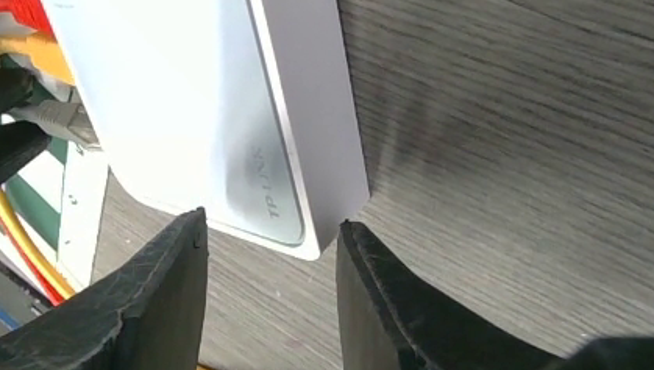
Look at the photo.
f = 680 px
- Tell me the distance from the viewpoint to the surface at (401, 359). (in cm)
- 7.3 cm
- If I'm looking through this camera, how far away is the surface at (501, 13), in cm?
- 11.7 cm
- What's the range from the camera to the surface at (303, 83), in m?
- 0.128 m
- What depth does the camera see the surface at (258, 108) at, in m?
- 0.129 m
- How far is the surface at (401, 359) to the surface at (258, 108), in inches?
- 2.7 in
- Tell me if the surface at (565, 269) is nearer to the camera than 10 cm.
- no
